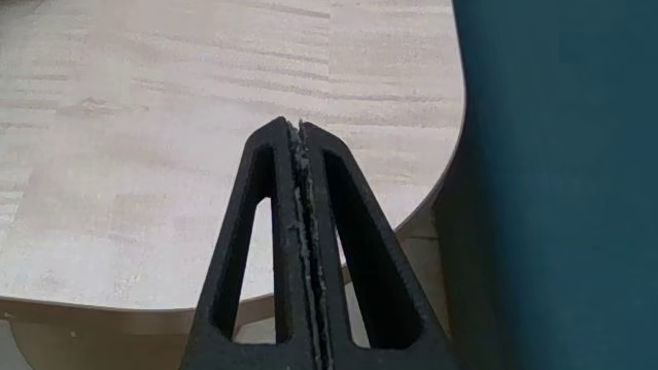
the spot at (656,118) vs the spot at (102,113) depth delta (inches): 19.3
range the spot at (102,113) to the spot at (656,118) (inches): 26.8
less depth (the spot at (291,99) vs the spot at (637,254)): spot at (291,99)
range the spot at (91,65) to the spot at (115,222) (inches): 4.0
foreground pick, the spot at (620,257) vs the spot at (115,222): spot at (115,222)
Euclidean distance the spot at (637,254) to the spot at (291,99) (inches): 19.0
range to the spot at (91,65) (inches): 12.9
